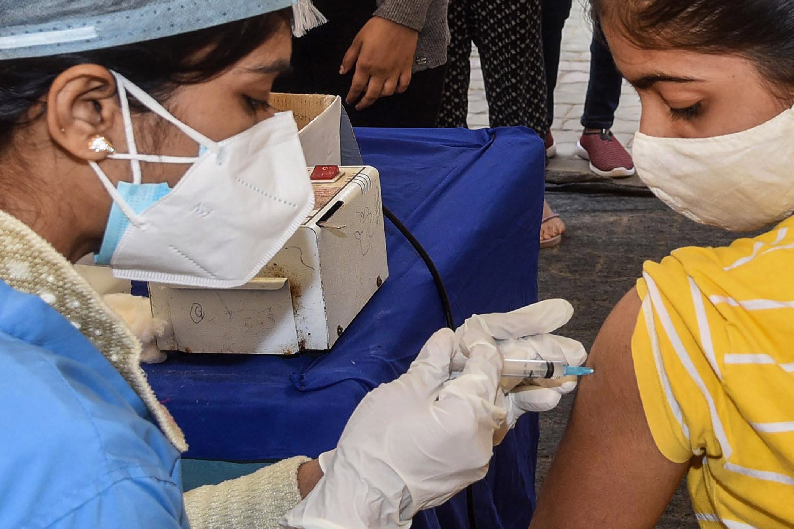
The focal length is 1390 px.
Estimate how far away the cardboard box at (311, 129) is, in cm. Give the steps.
Edges: (270, 105), (341, 105)
True size ≈ 7.9 cm
Size in pixels = 341 - 270 = 71 px
Distance = focal length · true size / size in pixels = 1390 · 7.9 / 71 = 154.7 cm
